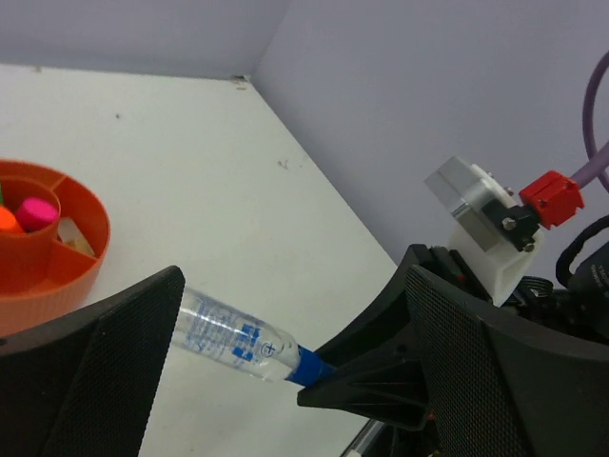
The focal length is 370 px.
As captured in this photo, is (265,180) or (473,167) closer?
(473,167)

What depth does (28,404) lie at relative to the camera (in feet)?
0.224

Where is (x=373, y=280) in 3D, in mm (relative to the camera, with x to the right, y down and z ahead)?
(118, 92, 697)

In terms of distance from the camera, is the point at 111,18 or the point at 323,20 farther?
the point at 323,20

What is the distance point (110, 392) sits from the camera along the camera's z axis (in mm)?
96

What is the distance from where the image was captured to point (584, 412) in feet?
0.186

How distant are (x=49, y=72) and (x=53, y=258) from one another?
39.2 centimetres

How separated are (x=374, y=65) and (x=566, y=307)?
647mm

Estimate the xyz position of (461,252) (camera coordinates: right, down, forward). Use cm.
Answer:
(8.9, 1.3, 21.8)

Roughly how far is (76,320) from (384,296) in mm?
183

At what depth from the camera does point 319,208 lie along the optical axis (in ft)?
2.418

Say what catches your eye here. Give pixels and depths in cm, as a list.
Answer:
- tube [224,333]: 20.0 cm

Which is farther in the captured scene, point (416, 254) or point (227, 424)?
point (227, 424)

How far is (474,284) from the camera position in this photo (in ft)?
0.668

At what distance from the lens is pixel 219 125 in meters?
0.723

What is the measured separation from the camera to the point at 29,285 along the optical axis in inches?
13.58

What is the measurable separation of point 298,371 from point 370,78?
26.37 inches

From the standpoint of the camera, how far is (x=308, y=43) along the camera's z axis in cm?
81.8
